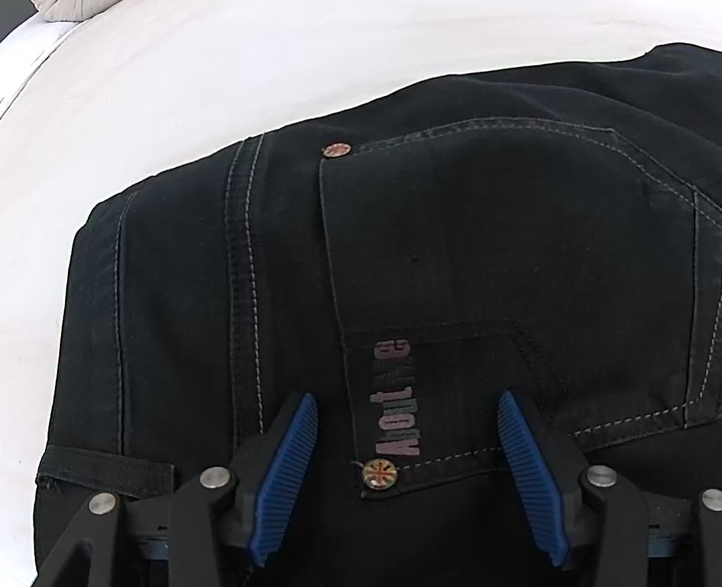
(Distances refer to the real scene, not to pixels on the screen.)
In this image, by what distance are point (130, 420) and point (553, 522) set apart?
140 millimetres

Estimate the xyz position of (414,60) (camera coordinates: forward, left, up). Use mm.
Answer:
(256, -33, 161)

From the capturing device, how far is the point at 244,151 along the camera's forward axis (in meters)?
0.17

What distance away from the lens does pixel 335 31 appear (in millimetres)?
302

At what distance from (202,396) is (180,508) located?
6.6cm

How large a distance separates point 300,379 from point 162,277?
7.1 cm

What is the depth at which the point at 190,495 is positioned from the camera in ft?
0.25

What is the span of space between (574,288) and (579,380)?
0.104 feet

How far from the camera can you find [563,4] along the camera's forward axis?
0.890 ft

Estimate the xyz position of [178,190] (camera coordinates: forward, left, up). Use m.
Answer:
(0.165, 0.080, 0.044)

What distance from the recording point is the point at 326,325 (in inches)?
5.58

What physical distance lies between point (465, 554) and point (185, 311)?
0.13m

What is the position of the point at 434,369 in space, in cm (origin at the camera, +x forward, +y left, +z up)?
(13.0, -2.3, -2.4)

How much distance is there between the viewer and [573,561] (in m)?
0.06

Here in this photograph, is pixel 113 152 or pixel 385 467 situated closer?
pixel 385 467

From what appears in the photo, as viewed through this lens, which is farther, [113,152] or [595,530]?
[113,152]

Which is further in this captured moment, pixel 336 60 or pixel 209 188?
pixel 336 60

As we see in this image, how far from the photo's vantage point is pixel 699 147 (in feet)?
0.43

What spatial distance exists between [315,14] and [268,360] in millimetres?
344

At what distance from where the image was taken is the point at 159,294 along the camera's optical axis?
151 mm

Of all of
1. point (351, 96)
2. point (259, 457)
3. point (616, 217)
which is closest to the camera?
point (259, 457)

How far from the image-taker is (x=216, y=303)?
0.15 m

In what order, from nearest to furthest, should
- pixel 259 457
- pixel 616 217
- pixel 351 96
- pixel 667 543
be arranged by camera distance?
pixel 667 543
pixel 259 457
pixel 616 217
pixel 351 96
